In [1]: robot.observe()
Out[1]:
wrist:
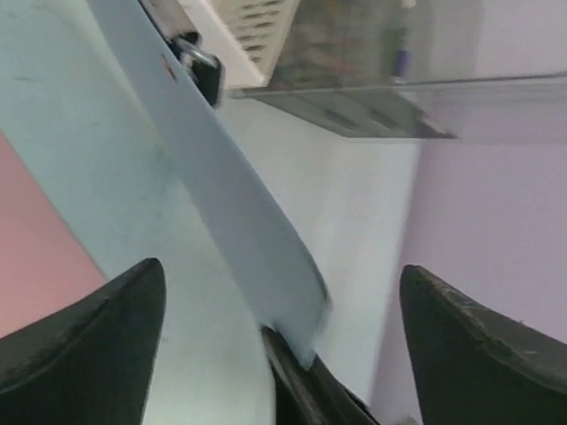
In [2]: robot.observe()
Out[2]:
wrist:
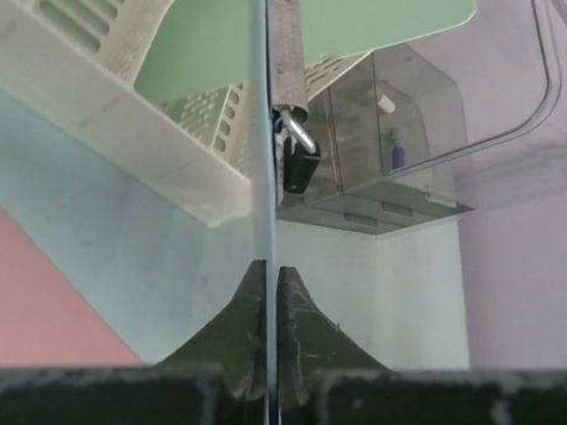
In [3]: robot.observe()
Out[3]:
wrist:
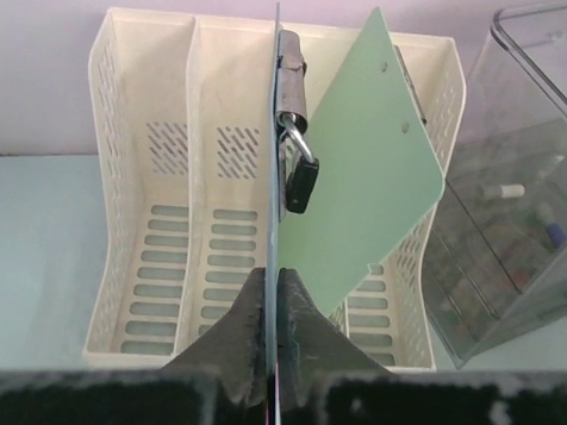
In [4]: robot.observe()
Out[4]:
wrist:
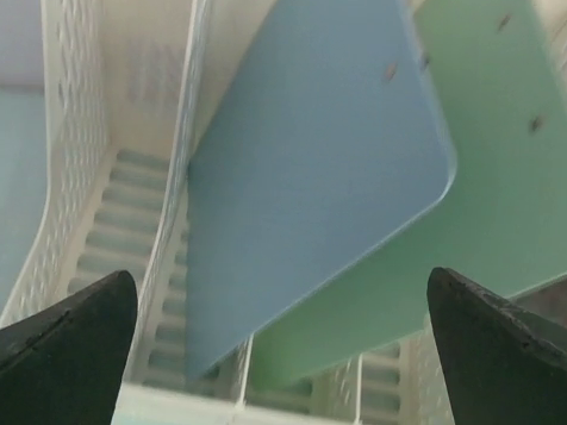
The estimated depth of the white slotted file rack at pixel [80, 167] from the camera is 16.1 inches.
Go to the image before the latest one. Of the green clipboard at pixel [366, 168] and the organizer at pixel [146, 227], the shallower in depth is the green clipboard.
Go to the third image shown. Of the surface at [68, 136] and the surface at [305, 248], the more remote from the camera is the surface at [68, 136].
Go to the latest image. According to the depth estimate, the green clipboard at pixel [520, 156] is 10.1 inches from the camera.
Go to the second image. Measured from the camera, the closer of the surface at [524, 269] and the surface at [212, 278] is the surface at [212, 278].
